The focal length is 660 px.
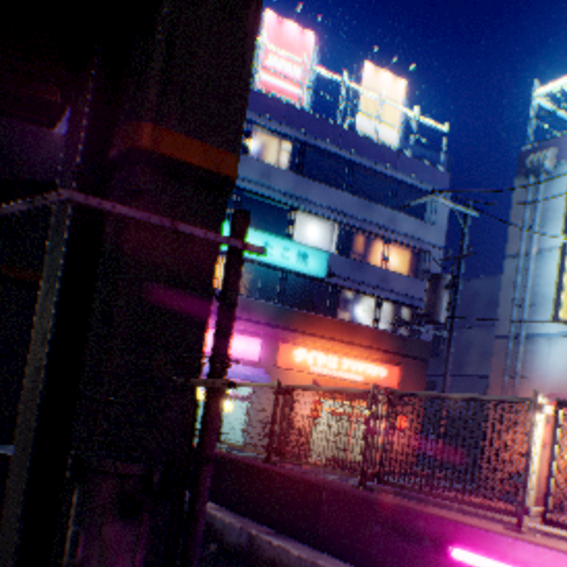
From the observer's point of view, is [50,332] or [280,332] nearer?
[50,332]

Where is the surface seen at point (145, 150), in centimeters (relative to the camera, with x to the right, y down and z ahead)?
(-166, -158, 866)

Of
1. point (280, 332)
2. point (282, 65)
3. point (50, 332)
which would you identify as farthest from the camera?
point (282, 65)

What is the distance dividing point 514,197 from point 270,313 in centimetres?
1139

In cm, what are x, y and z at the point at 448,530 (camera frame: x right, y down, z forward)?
(157, 235, 593)

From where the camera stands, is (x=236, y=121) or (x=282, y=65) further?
(x=282, y=65)

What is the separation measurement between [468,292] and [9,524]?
34758mm

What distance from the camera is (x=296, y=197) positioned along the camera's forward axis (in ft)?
102

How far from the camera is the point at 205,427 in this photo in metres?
7.03

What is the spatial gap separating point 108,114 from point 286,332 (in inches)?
840

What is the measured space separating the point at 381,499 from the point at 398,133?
106ft

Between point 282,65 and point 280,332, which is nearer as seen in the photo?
point 280,332

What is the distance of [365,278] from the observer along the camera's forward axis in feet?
107

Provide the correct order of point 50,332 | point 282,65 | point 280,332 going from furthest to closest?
point 282,65 → point 280,332 → point 50,332

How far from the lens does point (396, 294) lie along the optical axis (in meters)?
33.4

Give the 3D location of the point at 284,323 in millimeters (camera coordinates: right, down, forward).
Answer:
(134, 1930, 30126)

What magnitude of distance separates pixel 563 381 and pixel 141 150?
16.8m

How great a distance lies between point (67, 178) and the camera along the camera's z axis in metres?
9.85

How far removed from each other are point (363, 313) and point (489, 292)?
32.4 ft

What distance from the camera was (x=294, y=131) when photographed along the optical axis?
31486 mm

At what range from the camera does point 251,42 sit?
9.56 m

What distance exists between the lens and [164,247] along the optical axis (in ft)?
28.6

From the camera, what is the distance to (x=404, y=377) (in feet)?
109
